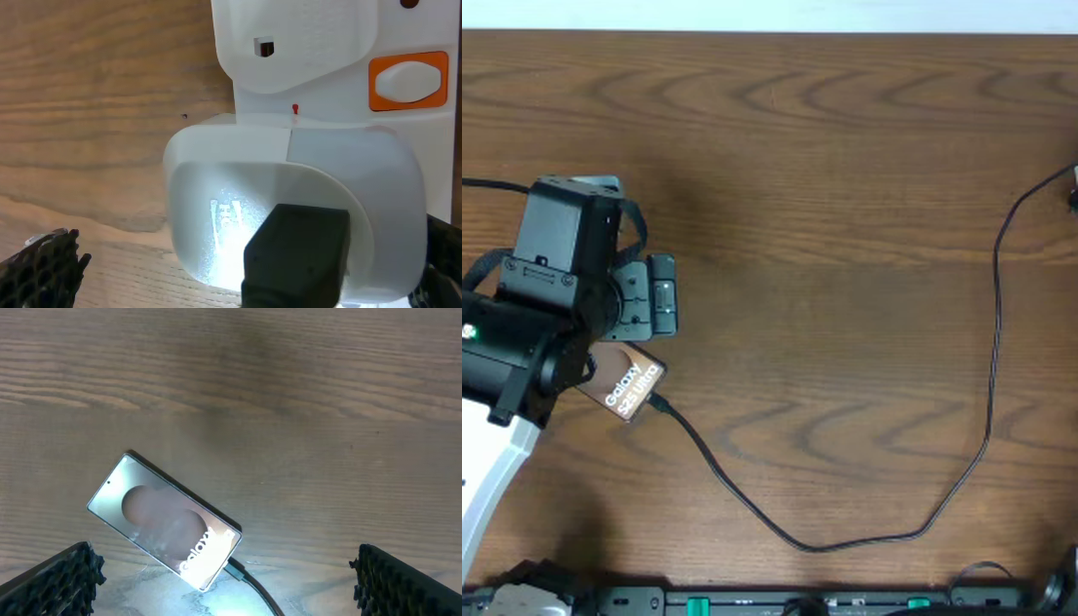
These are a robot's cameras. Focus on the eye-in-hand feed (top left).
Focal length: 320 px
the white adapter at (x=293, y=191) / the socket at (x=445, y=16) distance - 64 mm
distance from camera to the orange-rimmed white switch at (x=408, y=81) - 89 mm
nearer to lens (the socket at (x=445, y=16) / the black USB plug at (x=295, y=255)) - The black USB plug
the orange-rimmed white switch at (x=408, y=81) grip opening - 21 mm
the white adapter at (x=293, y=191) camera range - 72 mm
